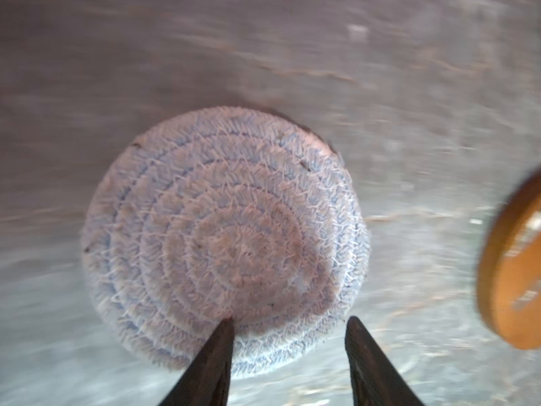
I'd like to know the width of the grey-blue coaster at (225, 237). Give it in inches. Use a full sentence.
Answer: Side to side, the width of the grey-blue coaster at (225, 237) is about 4.1 in.
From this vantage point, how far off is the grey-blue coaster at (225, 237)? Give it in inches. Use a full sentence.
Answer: The grey-blue coaster at (225, 237) is at a depth of 3.4 in.
